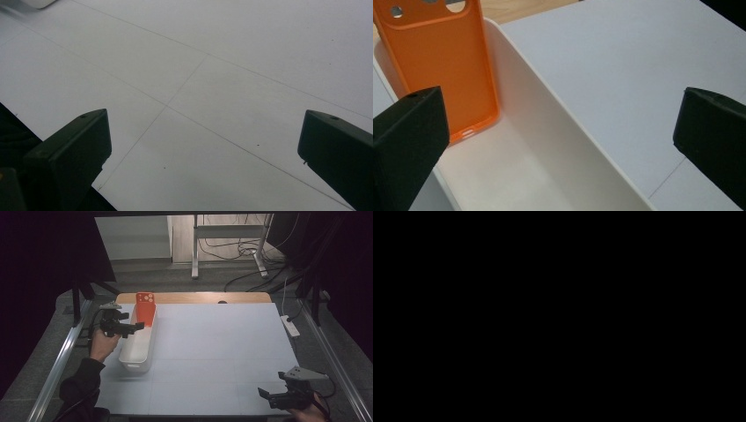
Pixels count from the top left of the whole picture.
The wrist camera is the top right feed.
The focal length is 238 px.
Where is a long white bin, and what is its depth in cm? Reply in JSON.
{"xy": [544, 166], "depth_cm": 23.2}
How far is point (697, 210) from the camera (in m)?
0.249
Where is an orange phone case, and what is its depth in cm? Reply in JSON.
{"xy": [442, 56], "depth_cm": 19.4}
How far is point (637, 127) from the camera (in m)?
0.294
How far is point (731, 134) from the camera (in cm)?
6.9
